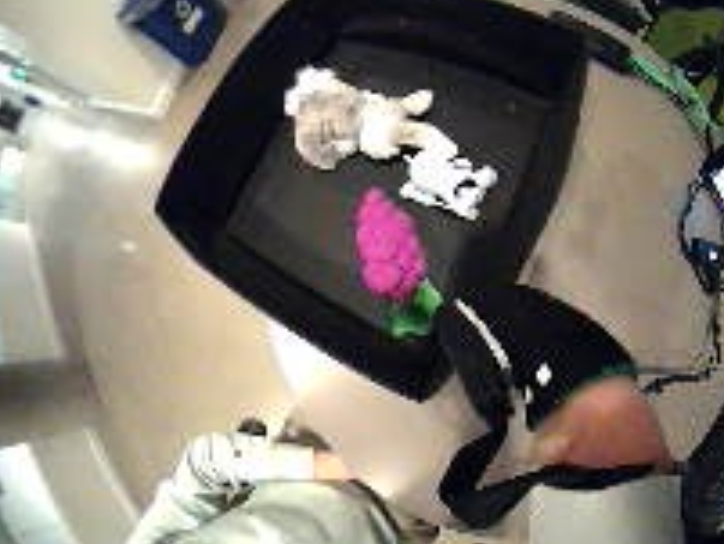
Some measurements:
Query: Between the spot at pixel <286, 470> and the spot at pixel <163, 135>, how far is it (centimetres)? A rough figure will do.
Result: 210 cm
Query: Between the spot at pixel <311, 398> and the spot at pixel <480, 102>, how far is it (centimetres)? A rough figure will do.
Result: 46 cm
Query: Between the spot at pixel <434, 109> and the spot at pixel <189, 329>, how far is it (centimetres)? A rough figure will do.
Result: 154 cm
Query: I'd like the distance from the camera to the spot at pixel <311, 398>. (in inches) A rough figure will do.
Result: 14 in
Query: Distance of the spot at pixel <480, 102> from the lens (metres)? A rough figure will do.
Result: 0.32 m
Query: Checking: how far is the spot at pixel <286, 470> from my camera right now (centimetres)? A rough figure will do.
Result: 43 cm
